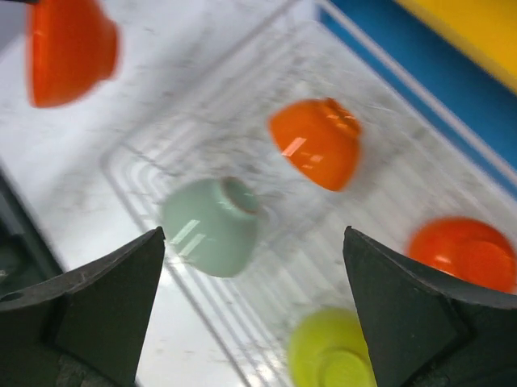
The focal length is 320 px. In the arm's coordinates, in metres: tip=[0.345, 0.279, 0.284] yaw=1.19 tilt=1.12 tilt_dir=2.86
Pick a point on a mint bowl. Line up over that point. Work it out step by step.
Mint bowl: at (212, 226)
Where the gripper would land: (298, 260)
Error right in the picture ≈ -0.072 m
Error up in the picture ≈ 0.028 m
Picture right, in the arm's axes = (cos(yaw), sin(yaw)) = (cos(1.19), sin(1.19)) = (0.372, 0.928)
Picture up, in the arm's axes = (-sin(yaw), cos(yaw)) = (-0.928, 0.372)
Move = error right × picture right + error up × picture up = -0.072 × (0.372, 0.928) + 0.028 × (-0.928, 0.372) = (-0.053, -0.056) m
New position = tip + move = (0.345, 0.279) + (-0.053, -0.056) = (0.292, 0.223) m
Distance to move = √((-0.053)² + (-0.056)²) = 0.077 m
Lined up before the move (within 0.02 m)? 0.077 ≥ 0.02, so no
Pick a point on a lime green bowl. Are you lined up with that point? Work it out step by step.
Lime green bowl: at (332, 351)
Where the gripper would land: (298, 260)
Error right in the picture ≈ 0.034 m
Error up in the picture ≈ -0.091 m
Picture right, in the arm's axes = (cos(yaw), sin(yaw)) = (cos(1.19), sin(1.19)) = (0.372, 0.928)
Picture up, in the arm's axes = (-sin(yaw), cos(yaw)) = (-0.928, 0.372)
Move = error right × picture right + error up × picture up = 0.034 × (0.372, 0.928) + (-0.091) × (-0.928, 0.372) = (0.097, -0.002) m
New position = tip + move = (0.345, 0.279) + (0.097, -0.002) = (0.442, 0.277) m
Distance to move = √(0.097² + (-0.002)²) = 0.097 m
Lined up (within 0.02 m)? 0.097 ≥ 0.02, so no
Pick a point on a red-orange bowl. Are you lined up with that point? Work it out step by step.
Red-orange bowl: at (461, 252)
Where the gripper would land: (298, 260)
Error right in the picture ≈ 0.163 m
Error up in the picture ≈ 0.001 m
Picture right, in the arm's axes = (cos(yaw), sin(yaw)) = (cos(1.19), sin(1.19)) = (0.372, 0.928)
Picture up, in the arm's axes = (-sin(yaw), cos(yaw)) = (-0.928, 0.372)
Move = error right × picture right + error up × picture up = 0.163 × (0.372, 0.928) + 0.001 × (-0.928, 0.372) = (0.060, 0.152) m
New position = tip + move = (0.345, 0.279) + (0.060, 0.152) = (0.405, 0.431) m
Distance to move = √(0.060² + 0.152²) = 0.163 m
Lined up (within 0.02 m)? 0.163 ≥ 0.02, so no
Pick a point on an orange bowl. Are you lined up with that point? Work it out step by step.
Orange bowl: at (317, 142)
Where the gripper would land: (298, 260)
Error right in the picture ≈ 0.031 m
Error up in the picture ≈ 0.110 m
Picture right, in the arm's axes = (cos(yaw), sin(yaw)) = (cos(1.19), sin(1.19)) = (0.372, 0.928)
Picture up, in the arm's axes = (-sin(yaw), cos(yaw)) = (-0.928, 0.372)
Move = error right × picture right + error up × picture up = 0.031 × (0.372, 0.928) + 0.110 × (-0.928, 0.372) = (-0.091, 0.070) m
New position = tip + move = (0.345, 0.279) + (-0.091, 0.070) = (0.254, 0.349) m
Distance to move = √((-0.091)² + 0.070²) = 0.115 m
Lined up (within 0.02 m)? 0.115 ≥ 0.02, so no
